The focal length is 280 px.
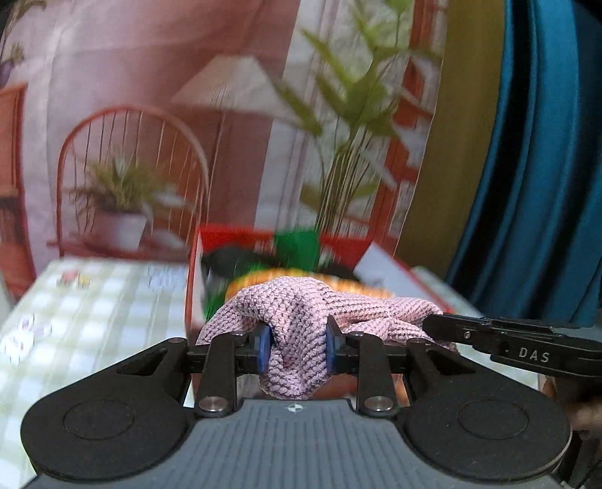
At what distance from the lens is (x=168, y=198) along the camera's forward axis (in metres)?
0.573

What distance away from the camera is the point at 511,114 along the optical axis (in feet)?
1.868

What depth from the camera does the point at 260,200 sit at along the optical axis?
0.620 m

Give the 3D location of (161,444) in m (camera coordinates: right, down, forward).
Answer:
(-0.027, 0.039, 0.043)

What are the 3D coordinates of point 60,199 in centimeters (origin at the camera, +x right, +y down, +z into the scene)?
(-58.3, -13.5, 50.6)

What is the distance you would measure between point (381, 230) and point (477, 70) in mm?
588

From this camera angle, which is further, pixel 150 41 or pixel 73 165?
pixel 73 165

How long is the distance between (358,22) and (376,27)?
0.146ft

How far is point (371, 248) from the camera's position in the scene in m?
0.487

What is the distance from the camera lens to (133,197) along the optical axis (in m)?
0.552

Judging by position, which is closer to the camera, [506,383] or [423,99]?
[506,383]

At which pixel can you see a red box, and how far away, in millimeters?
(233,235), 420 millimeters

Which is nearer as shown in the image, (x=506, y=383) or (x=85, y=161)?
(x=506, y=383)

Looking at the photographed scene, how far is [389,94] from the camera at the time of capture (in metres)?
0.551

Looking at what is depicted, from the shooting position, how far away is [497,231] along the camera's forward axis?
689mm

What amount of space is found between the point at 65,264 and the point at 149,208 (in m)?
0.234

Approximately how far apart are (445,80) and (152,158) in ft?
2.456

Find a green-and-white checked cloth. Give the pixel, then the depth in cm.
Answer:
[94,293], 38.5 cm

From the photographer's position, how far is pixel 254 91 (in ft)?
1.661

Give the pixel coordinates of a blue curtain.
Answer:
[546, 151]
